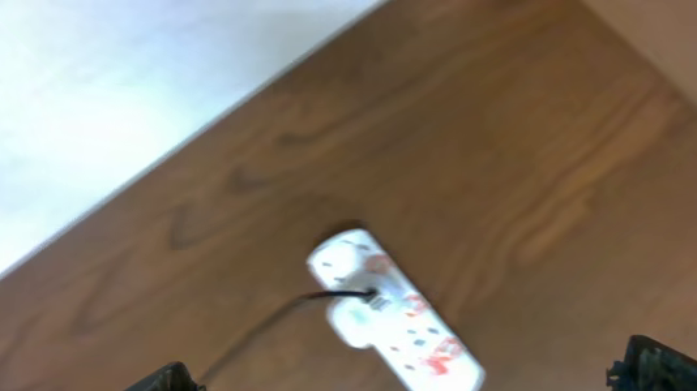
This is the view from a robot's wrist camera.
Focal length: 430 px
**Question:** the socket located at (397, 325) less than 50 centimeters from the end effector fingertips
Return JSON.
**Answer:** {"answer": true}

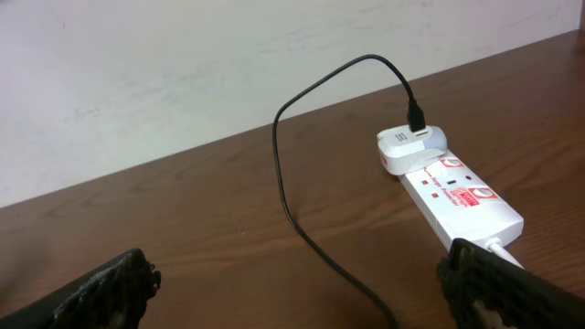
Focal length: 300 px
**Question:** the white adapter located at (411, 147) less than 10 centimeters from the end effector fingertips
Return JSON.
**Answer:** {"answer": false}

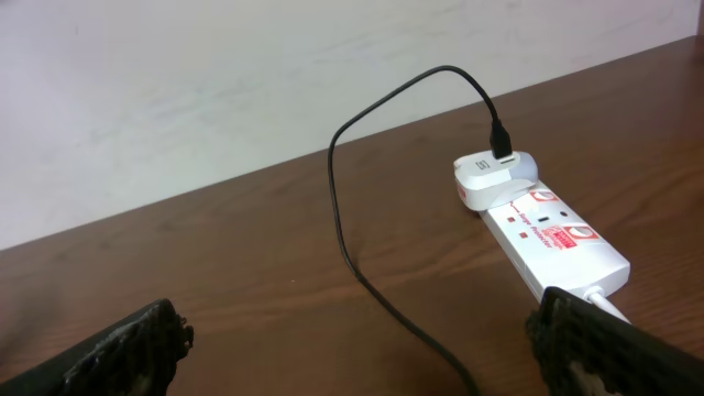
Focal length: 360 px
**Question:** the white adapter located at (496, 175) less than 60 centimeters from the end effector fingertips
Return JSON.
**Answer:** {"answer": true}

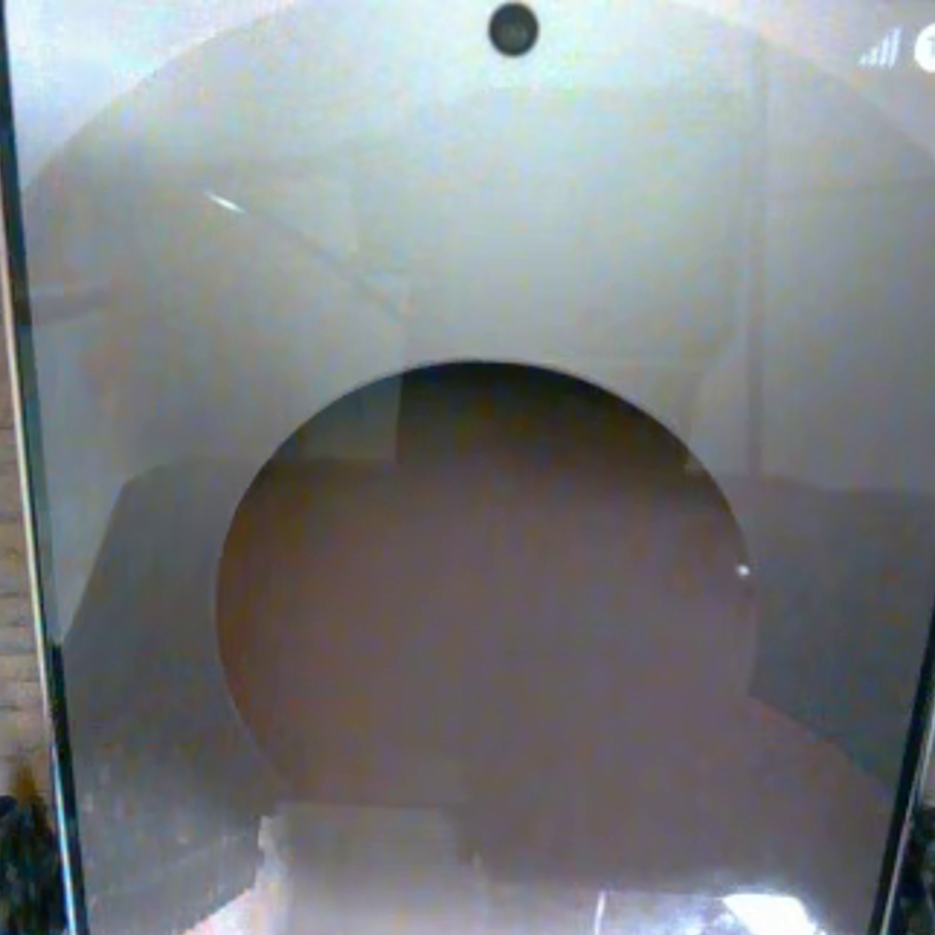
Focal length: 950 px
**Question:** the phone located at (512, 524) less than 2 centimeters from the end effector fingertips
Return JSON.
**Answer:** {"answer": false}

